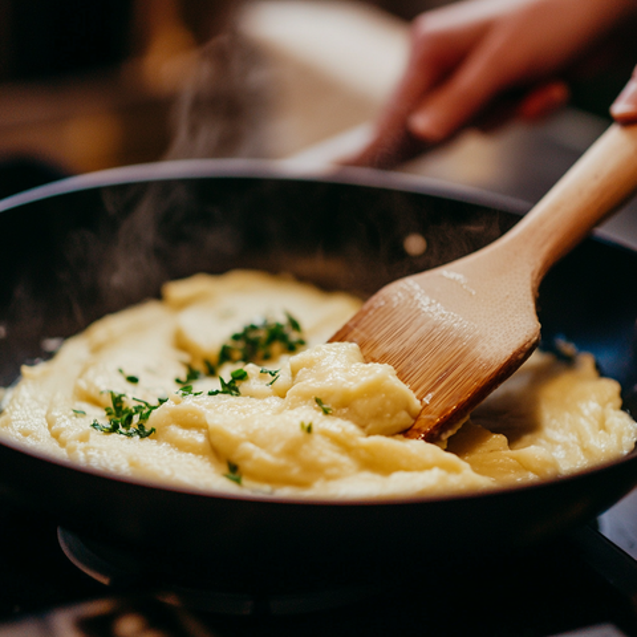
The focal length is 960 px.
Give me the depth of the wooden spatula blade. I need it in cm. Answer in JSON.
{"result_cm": 34.9}
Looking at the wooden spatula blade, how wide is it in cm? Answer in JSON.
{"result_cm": 7.5}
